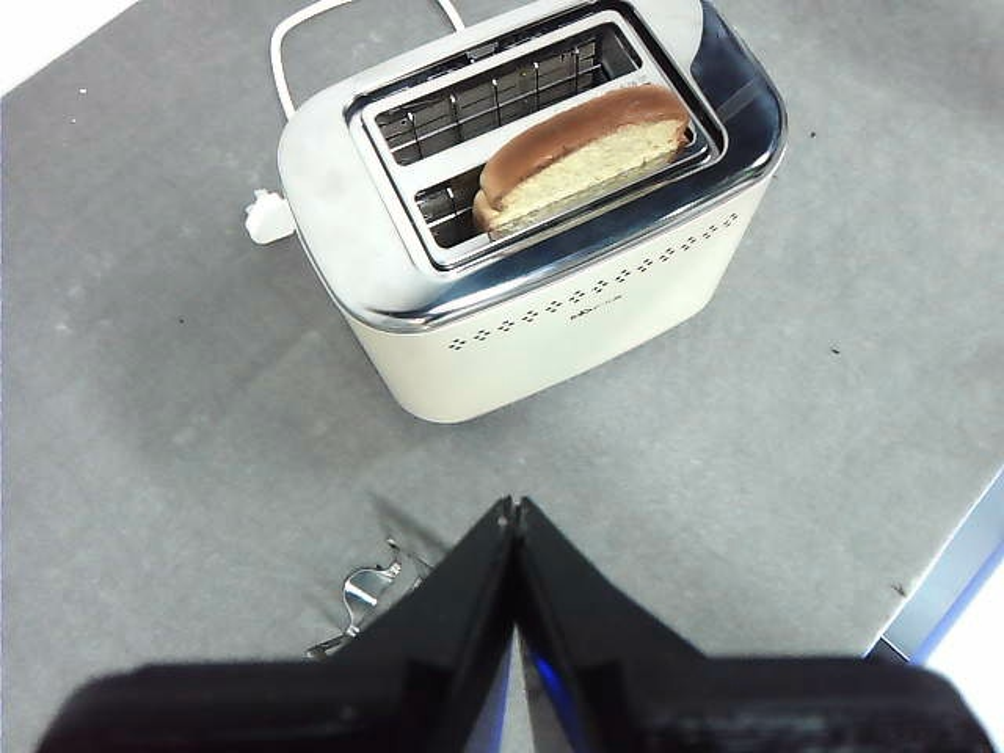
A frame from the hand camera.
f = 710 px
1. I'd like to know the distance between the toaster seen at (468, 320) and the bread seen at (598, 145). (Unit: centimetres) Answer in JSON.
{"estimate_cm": 9.9}
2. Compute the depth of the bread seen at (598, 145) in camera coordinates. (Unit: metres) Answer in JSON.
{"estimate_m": 0.313}
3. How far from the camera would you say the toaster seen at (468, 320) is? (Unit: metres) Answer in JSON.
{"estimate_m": 0.339}
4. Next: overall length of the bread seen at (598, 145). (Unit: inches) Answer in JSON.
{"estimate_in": 4.0}
